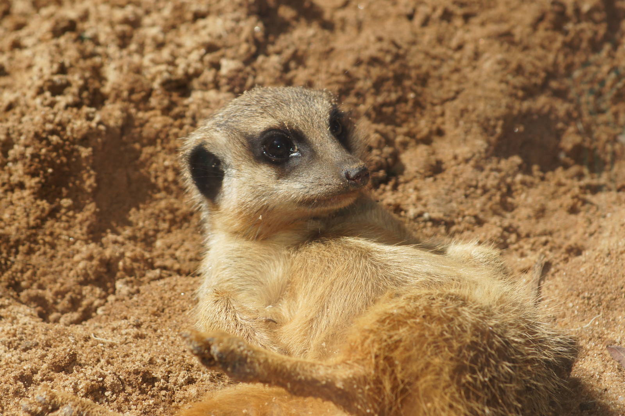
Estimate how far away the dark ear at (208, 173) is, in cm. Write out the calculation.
Edge pixels: (206, 149), (206, 197)
True size ≈ 1.9 cm
Apparent size = 197 - 149 = 48 px
Focal length ≈ 3620 px
Depth = focal length × true size / apparent size = 3620 × 1.9 / 48 = 143.3 cm
